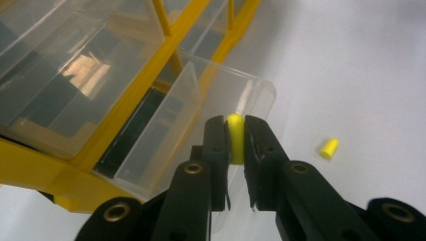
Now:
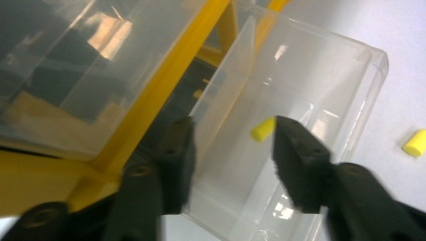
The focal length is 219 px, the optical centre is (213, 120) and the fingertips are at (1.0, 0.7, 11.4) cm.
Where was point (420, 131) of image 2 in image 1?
[331, 139]
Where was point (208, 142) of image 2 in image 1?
[168, 157]
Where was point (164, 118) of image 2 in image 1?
[126, 137]
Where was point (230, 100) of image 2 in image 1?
[185, 123]
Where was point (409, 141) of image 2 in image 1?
[323, 147]
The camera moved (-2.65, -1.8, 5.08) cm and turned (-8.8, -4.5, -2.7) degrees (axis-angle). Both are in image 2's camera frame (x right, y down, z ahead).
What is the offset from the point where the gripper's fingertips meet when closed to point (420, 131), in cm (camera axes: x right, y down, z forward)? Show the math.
Same point in image 1: (331, 139)
Lens distortion: small
Without the rotation = (331, 139) rotated by (8.8, 4.5, 2.7) degrees = (353, 112)
Disparity in x = 353 − 420 = -67 px
Pixels from centre = 353 − 213 = 140 px
Depth = (focal length × move right − pixels from centre × move ahead) ÷ disparity = (219 × (-2.65) − 140 × 5.08) ÷ (-67) = (-580.35 − 711.2) ÷ (-67) = -1291.55 ÷ (-67) = 19.3 cm
Right of the camera ≈ 18.5 cm
Down from the camera ≈ 0.9 cm
From the fingertips = (right, down, depth) − fingertips = (18.5, 0.9, 19.3) − (1.0, 0.7, 11.4) = (17.5, 0.2, 7.9) cm
Would the fingertips close on that exact spot? no
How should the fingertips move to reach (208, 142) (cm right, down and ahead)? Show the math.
Same point in image 1: (168, 157)
Lens distortion: small
Without the rotation = (168, 157) rotated by (8.8, 4.5, 2.7) degrees = (185, 121)
Disparity in x = 185 − 208 = -23 px
Pixels from centre = 185 − 213 = -28 px
Depth = (focal length × move right − pixels from centre × move ahead) ÷ disparity = (219 × (-2.65) − (-28) × 5.08) ÷ (-23) = (-580.35 − (-142.24)) ÷ (-23) = -438.11 ÷ (-23) = 19.0 cm
Right of the camera = (x − centre x) × depth ÷ focal length = (208 − 213) × 19.0 ÷ 219 = -0.4 cm
Down from the camera = (y − centre y) × depth ÷ focal length = (142 − 120) × 19.0 ÷ 219 = 1.9 cm
From the fingertips = (right, down, depth) − fingertips = (-0.4, 1.9, 19.0) − (1.0, 0.7, 11.4) = (-1.4, 1.2, 7.6) cm
Would the fingertips close on that exact spot? no
